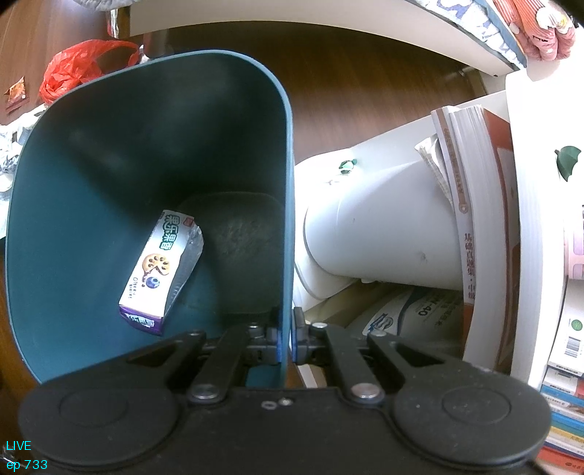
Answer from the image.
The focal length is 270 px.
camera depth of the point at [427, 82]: 0.665 m.
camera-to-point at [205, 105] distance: 0.135 m.
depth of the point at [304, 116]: 0.482 m.
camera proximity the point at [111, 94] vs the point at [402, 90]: The point at [111, 94].
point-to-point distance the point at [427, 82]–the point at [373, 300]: 0.736 m.
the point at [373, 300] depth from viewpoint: 0.415 m.
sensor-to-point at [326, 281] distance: 0.431 m.
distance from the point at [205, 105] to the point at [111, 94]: 0.058 m.
